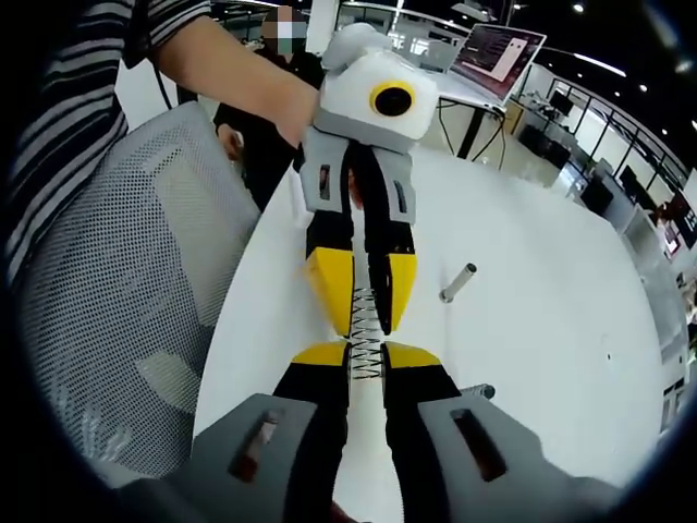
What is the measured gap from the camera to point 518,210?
419 millimetres

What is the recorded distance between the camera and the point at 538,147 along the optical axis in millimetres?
3168

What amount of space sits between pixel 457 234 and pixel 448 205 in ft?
0.236

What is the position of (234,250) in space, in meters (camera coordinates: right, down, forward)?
(-0.147, 0.000, 0.245)

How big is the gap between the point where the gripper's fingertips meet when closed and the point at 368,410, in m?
0.077

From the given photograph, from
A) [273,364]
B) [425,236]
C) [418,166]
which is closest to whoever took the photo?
[273,364]

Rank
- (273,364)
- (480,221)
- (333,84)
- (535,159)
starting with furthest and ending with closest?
(535,159), (480,221), (273,364), (333,84)

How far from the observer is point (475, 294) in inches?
10.02

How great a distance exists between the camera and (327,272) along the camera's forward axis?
0.118 meters

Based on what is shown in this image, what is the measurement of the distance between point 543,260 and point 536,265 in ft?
0.127

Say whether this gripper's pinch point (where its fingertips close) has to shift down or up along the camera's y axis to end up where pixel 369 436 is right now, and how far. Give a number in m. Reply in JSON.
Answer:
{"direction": "down", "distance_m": 0.089}

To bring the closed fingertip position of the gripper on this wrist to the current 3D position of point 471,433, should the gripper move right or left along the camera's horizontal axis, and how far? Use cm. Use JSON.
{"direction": "right", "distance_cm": 2.6}

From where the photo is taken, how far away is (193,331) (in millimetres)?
178

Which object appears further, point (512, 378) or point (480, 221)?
point (480, 221)

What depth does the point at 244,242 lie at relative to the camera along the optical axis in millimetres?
261

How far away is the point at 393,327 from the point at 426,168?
40.8 centimetres

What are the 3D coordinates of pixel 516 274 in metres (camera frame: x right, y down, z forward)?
(0.241, 0.037, 0.292)

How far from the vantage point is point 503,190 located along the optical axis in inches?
18.27

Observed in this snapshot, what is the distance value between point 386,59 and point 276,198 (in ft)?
0.828

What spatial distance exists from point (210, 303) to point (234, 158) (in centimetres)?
71.8

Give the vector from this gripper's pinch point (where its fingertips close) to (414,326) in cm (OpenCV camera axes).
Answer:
(5.1, 1.4, 9.1)

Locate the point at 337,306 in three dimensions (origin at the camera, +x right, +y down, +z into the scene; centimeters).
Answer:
(-1.1, 2.9, 11.6)

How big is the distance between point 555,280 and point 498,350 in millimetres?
226

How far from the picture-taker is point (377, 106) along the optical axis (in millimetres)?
121

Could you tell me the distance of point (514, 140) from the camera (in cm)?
350.8

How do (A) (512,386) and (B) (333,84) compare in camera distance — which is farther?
(A) (512,386)

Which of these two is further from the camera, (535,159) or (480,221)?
(535,159)
